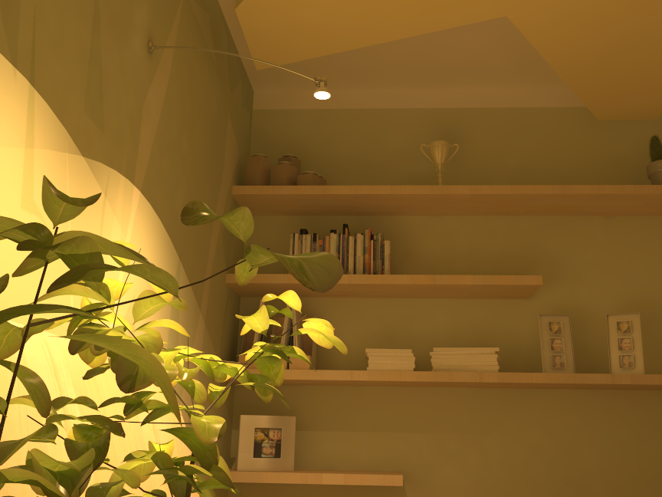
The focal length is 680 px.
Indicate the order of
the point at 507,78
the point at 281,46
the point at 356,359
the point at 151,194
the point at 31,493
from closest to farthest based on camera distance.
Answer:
the point at 31,493 → the point at 151,194 → the point at 281,46 → the point at 356,359 → the point at 507,78

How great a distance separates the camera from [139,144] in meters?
1.92

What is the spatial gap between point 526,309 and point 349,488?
43.9 inches

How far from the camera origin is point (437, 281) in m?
2.82

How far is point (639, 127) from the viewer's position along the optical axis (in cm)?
325

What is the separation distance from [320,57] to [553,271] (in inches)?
57.5

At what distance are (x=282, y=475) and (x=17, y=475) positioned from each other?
95.0 inches

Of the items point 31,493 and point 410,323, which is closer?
point 31,493

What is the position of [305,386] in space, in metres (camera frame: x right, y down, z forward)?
(-0.11, 0.62, 3.05)

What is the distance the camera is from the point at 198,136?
8.15 feet

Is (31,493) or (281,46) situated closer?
(31,493)

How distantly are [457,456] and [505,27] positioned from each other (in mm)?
1848

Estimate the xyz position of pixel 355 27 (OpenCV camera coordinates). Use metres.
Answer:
(0.09, -0.80, 2.48)

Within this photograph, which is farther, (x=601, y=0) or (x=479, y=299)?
(x=479, y=299)

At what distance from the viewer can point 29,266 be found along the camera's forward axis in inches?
15.7

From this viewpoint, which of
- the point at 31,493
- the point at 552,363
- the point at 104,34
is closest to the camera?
the point at 31,493

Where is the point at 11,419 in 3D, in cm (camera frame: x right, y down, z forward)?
(-48, 26, 104)

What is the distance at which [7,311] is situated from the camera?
35 cm

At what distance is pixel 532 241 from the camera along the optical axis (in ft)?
10.3

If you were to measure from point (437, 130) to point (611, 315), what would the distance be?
119 cm

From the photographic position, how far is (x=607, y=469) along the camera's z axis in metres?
2.85

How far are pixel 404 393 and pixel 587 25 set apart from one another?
1671 millimetres

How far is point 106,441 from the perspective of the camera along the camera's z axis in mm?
615
